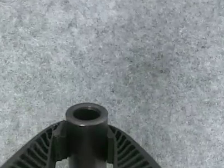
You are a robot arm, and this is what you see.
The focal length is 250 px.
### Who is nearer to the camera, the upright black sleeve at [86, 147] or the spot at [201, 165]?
the upright black sleeve at [86, 147]

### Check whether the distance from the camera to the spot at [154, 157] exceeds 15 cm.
yes

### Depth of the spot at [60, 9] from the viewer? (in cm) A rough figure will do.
27 cm

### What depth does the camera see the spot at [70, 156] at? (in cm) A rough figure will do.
12 cm

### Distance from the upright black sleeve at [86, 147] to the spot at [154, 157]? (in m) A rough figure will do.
0.16 m

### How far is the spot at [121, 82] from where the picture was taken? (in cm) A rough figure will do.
27 cm

